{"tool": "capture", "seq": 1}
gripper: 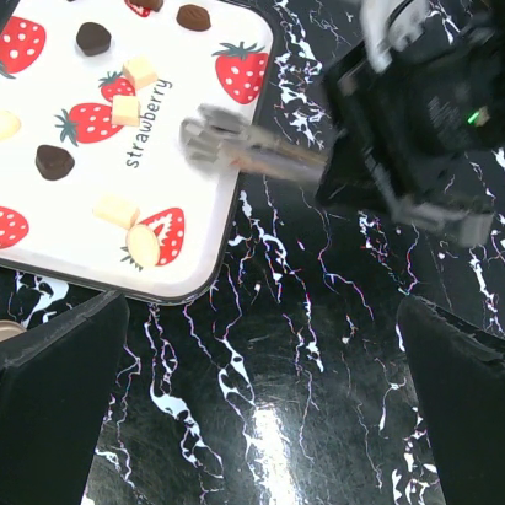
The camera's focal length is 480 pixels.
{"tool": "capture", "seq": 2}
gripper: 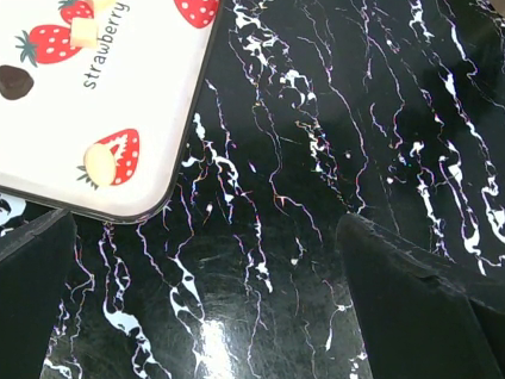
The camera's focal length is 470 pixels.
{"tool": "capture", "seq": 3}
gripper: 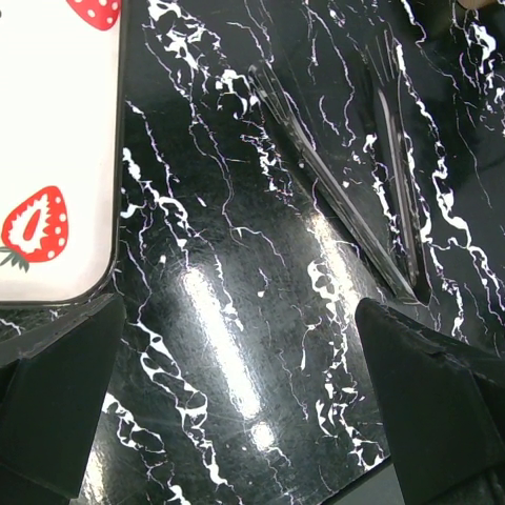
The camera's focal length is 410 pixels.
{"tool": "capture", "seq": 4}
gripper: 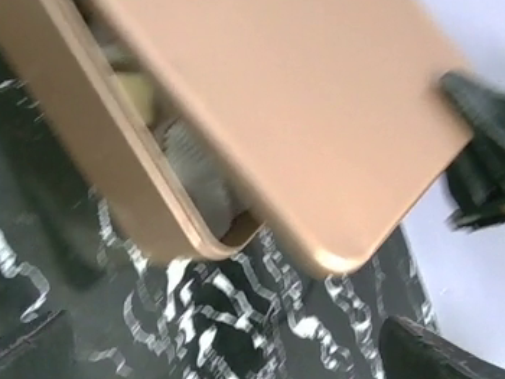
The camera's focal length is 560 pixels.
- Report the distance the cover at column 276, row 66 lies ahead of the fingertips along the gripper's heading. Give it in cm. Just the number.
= 15.8
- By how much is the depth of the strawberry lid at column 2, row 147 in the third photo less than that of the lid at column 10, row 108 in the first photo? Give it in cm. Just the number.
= 13.4
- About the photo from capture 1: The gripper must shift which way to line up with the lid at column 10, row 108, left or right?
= left
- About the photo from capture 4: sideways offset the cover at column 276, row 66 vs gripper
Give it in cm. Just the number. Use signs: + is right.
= 2.1
